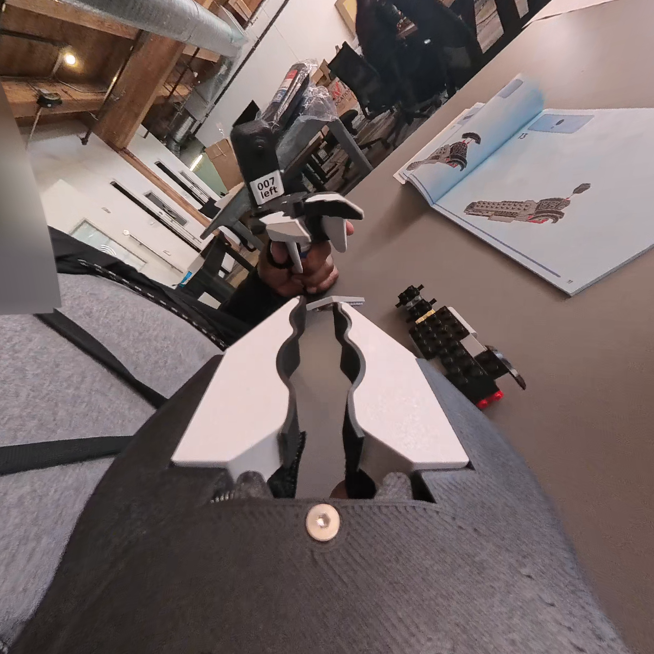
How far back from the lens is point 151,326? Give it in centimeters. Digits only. 30.2
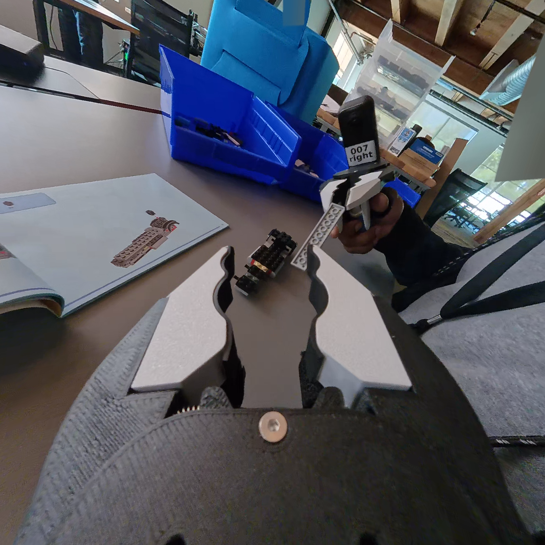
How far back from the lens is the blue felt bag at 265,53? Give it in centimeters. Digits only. 57.3
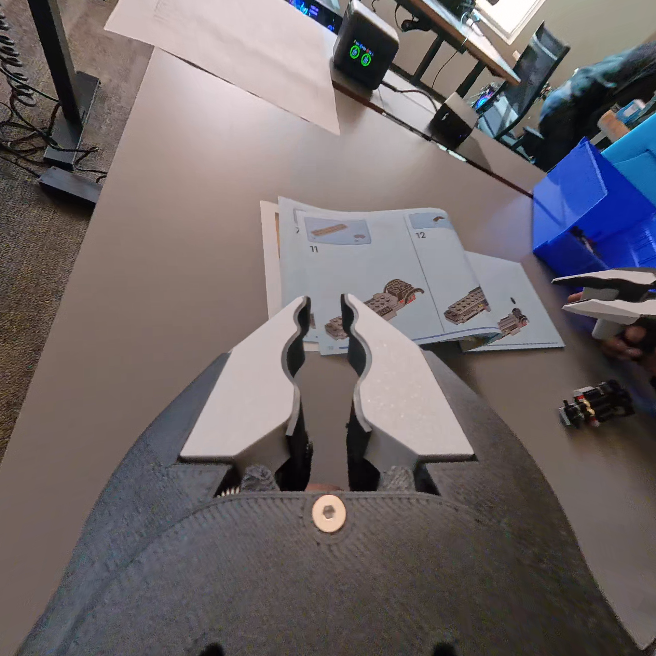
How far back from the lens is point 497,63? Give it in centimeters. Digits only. 175.3
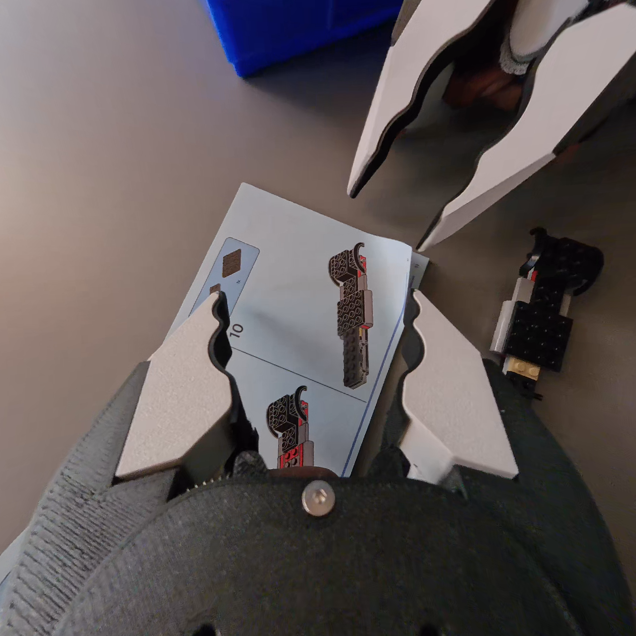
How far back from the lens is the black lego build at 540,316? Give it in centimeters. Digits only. 15.3
